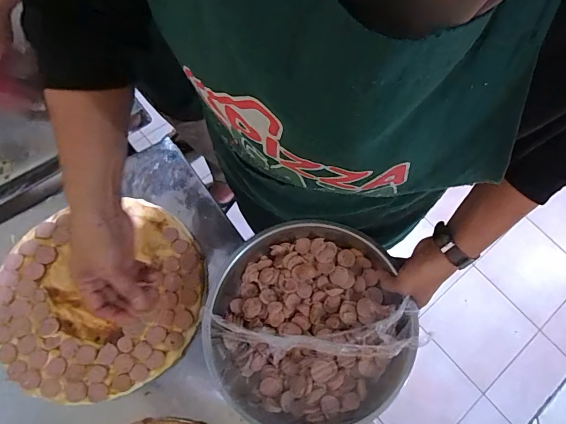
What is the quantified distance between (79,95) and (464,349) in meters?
1.307

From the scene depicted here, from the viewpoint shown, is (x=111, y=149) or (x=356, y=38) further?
(x=111, y=149)

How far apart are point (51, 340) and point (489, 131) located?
580mm

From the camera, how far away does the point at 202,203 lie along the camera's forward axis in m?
0.622

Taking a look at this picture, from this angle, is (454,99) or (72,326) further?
(72,326)

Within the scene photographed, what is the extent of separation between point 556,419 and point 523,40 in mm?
1420

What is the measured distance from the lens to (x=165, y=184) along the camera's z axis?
63.6cm

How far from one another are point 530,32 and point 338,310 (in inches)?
15.84

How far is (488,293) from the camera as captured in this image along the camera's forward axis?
4.202ft

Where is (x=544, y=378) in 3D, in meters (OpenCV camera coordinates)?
(0.889, 0.566, 1.123)

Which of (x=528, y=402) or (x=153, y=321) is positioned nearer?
(x=153, y=321)

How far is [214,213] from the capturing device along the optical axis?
0.606m

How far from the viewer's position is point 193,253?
1.860 feet

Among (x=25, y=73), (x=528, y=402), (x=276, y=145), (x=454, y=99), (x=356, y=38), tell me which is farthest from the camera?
(x=528, y=402)

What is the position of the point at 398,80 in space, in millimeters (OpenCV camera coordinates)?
(50, -56, 155)

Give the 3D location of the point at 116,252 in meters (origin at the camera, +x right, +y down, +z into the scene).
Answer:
(-0.179, 0.045, 0.423)

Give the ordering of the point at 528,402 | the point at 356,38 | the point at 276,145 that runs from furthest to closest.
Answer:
the point at 528,402 → the point at 276,145 → the point at 356,38

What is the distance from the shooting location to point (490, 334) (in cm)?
121.5

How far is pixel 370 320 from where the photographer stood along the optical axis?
48.2 cm

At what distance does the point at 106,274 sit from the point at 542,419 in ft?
4.509

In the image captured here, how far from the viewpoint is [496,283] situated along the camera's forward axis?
1297 millimetres

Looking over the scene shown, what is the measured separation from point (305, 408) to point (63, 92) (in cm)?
43.0

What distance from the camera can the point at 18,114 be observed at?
740mm
